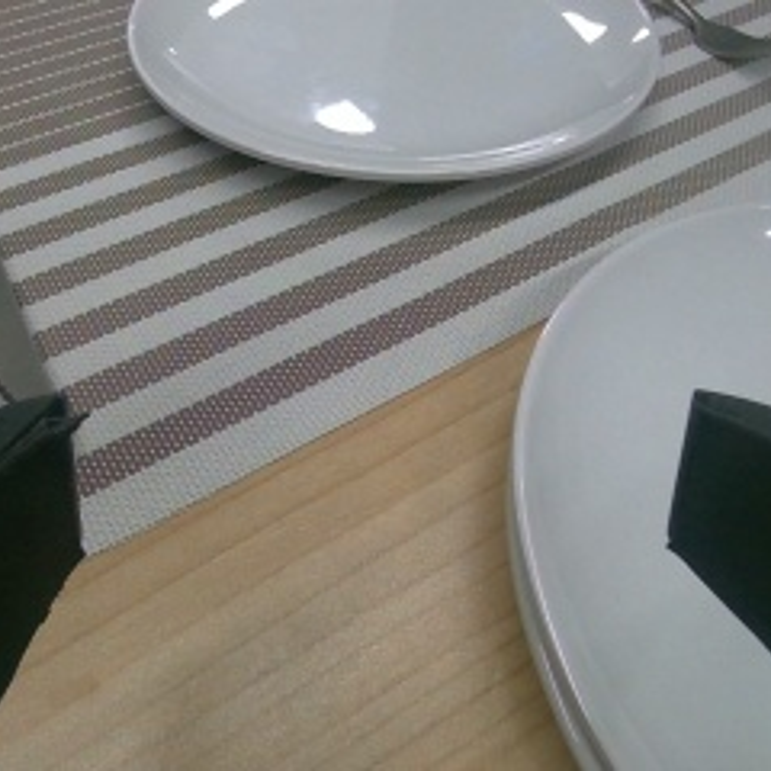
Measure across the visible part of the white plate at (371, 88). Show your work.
Real span ~ 16.8 cm
Edges: (152, 89), (647, 89)
Span in the image = 647 - 152 = 495 px
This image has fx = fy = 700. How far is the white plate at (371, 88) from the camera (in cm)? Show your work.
Depth = focal length * real span / span in the image = 700 * 16.8 / 495 = 23.8 cm
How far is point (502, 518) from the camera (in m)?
0.163
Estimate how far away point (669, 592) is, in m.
0.143
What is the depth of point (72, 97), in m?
0.266
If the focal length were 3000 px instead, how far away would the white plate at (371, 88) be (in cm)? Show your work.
Depth = focal length * real span / span in the image = 3000 * 16.8 / 495 = 101.8 cm
